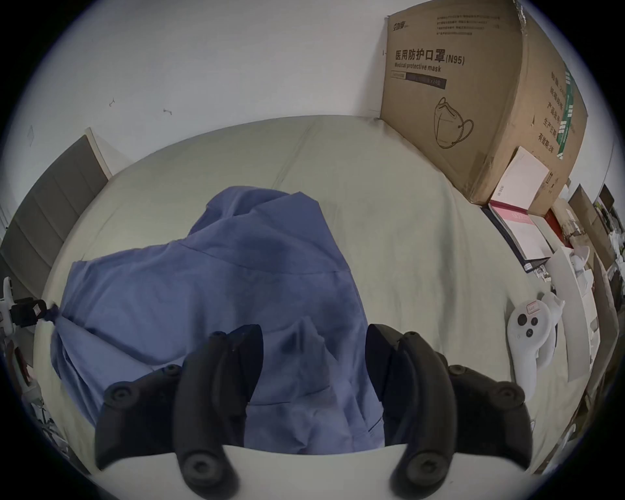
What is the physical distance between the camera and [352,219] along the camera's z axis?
0.236 meters

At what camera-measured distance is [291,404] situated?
110mm

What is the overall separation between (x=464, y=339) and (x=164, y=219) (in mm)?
464

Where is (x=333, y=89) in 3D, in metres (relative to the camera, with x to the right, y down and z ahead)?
(0.085, -0.644, 0.549)

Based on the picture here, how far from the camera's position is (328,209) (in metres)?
0.249

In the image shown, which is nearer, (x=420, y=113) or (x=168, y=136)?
(x=420, y=113)

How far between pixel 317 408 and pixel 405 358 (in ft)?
0.304

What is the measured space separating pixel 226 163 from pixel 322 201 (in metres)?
0.270

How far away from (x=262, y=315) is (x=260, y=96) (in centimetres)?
79.3

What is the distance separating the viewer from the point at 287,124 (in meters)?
0.537

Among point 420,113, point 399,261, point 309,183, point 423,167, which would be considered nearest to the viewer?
point 399,261

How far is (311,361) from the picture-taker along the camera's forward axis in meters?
0.131

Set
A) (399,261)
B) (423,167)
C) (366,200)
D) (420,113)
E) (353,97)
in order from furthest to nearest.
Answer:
(353,97), (420,113), (423,167), (366,200), (399,261)

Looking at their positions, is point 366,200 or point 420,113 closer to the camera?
point 366,200

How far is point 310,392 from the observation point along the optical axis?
11.7cm

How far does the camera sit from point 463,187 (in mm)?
295

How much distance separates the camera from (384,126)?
54.0 cm

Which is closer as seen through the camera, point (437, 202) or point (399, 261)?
point (399, 261)

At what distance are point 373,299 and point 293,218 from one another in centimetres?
12.3

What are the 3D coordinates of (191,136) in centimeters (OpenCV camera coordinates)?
(-54.4, -51.2, 61.4)

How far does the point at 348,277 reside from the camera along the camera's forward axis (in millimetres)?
179

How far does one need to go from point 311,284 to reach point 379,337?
9.1 cm

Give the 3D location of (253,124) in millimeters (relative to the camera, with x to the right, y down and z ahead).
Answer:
(-224, -475, 570)
